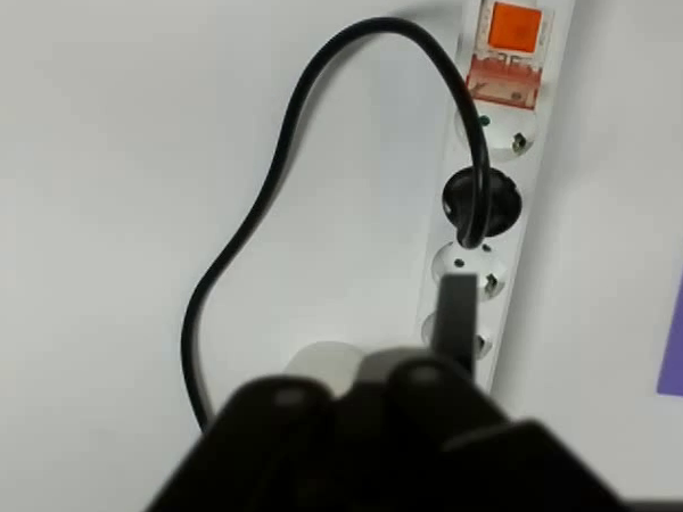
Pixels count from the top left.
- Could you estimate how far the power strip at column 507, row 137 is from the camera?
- roughly 40.0 centimeters
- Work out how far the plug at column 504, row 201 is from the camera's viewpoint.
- roughly 41.6 centimeters
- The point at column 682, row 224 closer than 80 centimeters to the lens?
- yes
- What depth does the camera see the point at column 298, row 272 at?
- roughly 51.3 centimeters
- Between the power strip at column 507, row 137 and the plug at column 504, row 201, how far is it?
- roughly 3.5 centimeters
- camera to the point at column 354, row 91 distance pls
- roughly 44.2 centimeters
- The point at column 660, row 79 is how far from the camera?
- roughly 39.6 centimeters
